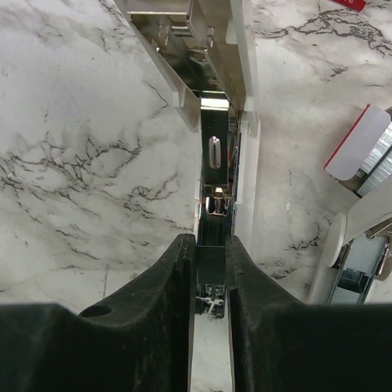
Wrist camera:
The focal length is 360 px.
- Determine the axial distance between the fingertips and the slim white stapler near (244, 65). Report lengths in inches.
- 0.4 in.
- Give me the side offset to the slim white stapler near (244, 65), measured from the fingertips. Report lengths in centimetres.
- Right by 1.1 cm.
